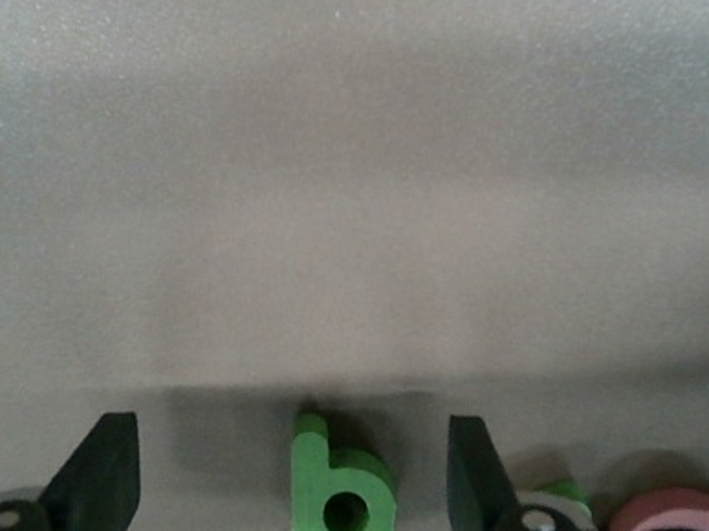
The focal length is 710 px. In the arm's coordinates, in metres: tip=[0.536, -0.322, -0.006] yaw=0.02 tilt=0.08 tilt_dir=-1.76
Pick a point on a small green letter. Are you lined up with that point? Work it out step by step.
Small green letter: at (343, 487)
Going straight down, the gripper lands at: (291, 470)
Error right in the picture ~ 0.013 m
Error up in the picture ~ -0.001 m
Picture right, in the arm's axes = (cos(yaw), sin(yaw)) = (cos(0.02), sin(0.02)) = (1.000, 0.020)
Picture up, in the arm's axes = (-sin(yaw), cos(yaw)) = (-0.020, 1.000)
Move = error right * picture right + error up * picture up = 0.013 * (1.000, 0.020) + (-0.001) * (-0.020, 1.000) = (0.013, -0.001) m
Goal = tip + move = (0.536, -0.322) + (0.013, -0.001) = (0.549, -0.323) m
Distance to move = sqrt(0.013**2 + (-0.001)**2) = 0.013 m
Lined up (within 0.02 m)? 0.013 < 0.02, so yes
